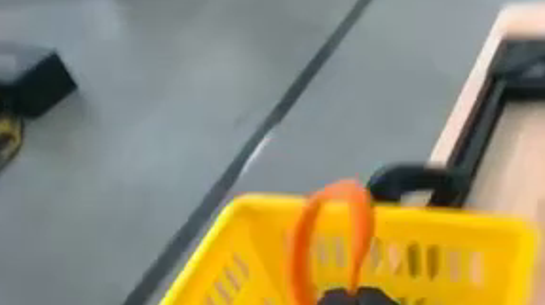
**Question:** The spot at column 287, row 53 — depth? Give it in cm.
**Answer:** about 268.2 cm

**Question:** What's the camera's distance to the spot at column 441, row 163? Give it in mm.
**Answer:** about 482 mm

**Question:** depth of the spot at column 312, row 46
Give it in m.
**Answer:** about 2.673 m

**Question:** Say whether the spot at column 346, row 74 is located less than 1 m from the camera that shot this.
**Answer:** no

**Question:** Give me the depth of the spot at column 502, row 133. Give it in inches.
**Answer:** about 20.4 in

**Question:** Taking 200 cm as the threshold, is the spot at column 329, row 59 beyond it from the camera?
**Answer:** yes

